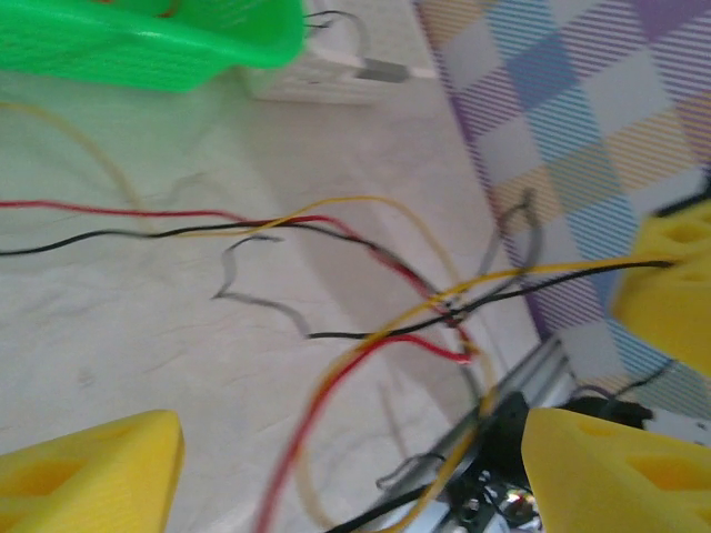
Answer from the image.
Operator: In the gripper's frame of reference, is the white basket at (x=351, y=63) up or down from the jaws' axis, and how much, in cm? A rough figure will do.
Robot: 7 cm up
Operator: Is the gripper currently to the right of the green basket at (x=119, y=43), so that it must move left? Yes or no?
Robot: Yes
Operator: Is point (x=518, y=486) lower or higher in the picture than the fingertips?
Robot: Lower
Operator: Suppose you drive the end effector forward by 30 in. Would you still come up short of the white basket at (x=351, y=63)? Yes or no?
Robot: No
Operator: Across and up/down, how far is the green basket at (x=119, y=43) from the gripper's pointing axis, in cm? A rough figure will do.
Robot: 12 cm left, 8 cm up
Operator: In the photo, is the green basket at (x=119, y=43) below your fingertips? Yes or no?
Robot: No
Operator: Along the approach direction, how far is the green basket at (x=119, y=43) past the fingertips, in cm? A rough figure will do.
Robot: 18 cm
